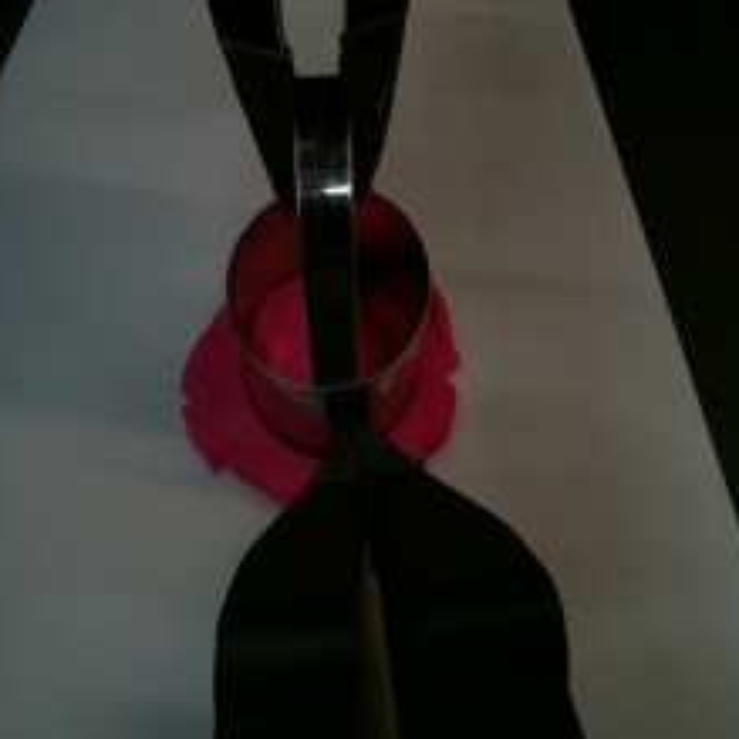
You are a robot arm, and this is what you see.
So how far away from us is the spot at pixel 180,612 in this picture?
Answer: 13.4cm
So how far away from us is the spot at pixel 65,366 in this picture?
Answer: 16.0cm
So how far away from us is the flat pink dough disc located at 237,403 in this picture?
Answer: 15.2cm
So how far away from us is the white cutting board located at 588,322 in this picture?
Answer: 18.2cm
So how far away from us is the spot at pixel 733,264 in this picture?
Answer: 19.9cm
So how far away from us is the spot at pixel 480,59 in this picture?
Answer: 23.7cm
